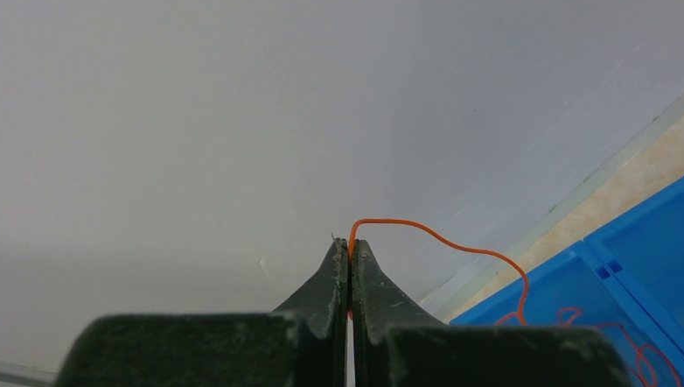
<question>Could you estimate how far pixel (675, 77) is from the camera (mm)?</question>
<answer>448 mm</answer>
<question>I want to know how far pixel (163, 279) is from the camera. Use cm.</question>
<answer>42.1 cm</answer>
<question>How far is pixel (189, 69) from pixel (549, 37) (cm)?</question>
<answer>35.0 cm</answer>
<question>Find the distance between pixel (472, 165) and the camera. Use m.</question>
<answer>0.448 m</answer>
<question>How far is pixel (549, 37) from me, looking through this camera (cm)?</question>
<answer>38.1 cm</answer>
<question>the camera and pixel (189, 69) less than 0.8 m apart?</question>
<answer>yep</answer>
